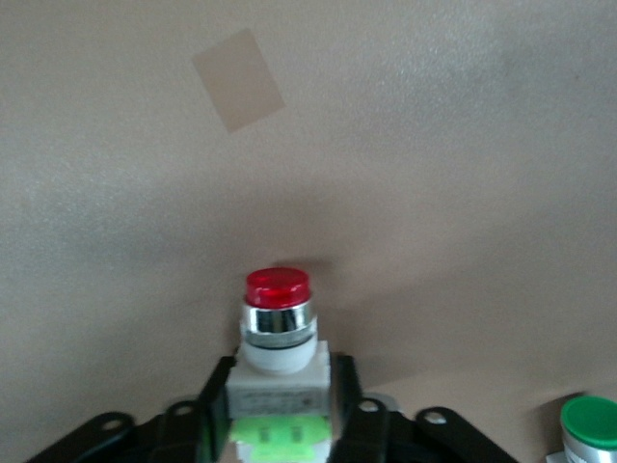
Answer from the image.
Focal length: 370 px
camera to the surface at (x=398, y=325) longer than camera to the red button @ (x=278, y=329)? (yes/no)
yes

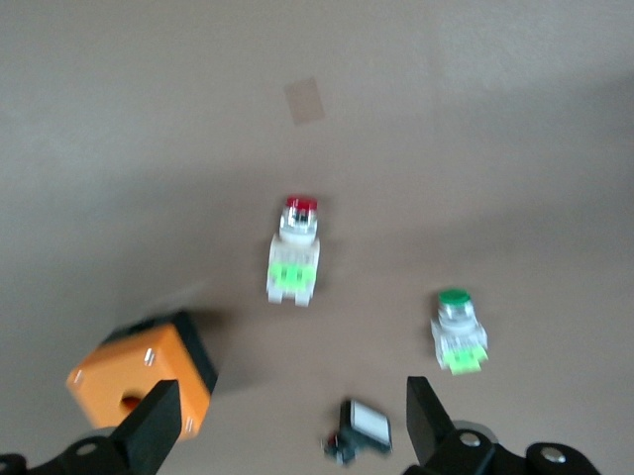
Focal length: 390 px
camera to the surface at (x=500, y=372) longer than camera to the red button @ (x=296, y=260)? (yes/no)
yes

